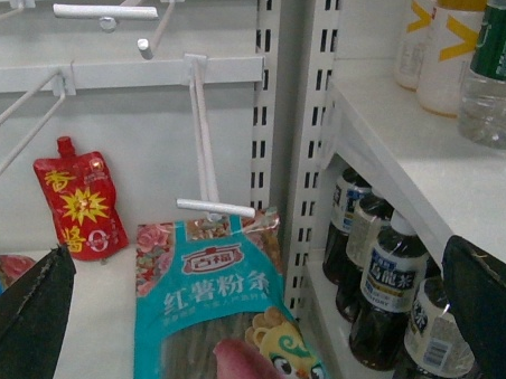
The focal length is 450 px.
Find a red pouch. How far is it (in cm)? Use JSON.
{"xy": [76, 182], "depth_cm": 58.3}
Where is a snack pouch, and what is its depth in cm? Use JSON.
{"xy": [223, 354], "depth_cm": 43.6}
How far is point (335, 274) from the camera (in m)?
0.645
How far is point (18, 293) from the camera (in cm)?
8.1
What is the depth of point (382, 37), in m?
0.535
